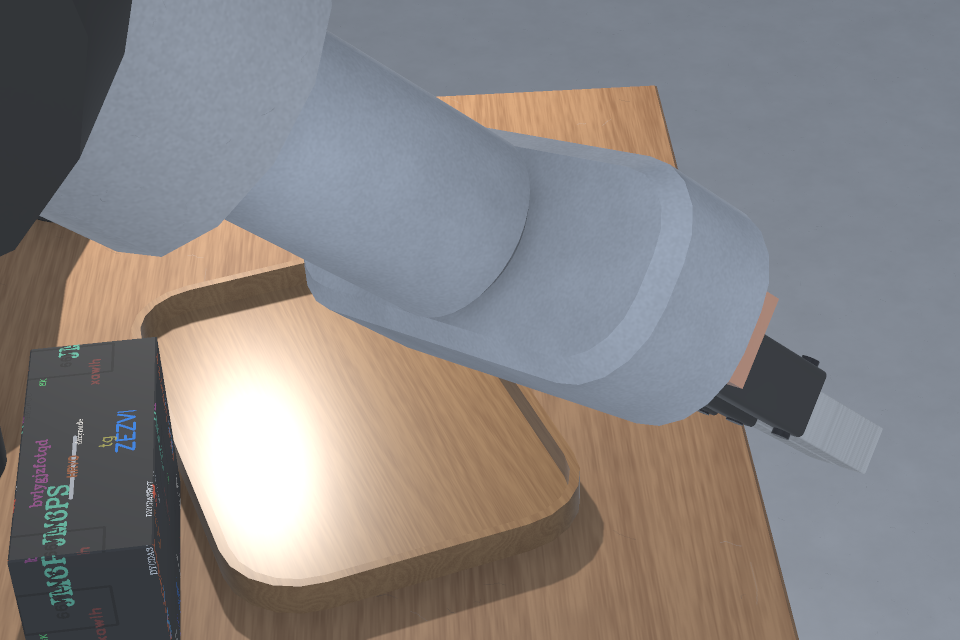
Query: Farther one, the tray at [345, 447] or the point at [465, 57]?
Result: The point at [465, 57]
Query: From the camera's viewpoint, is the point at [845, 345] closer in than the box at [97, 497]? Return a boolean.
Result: False
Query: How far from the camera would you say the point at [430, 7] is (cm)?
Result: 285.4 centimeters
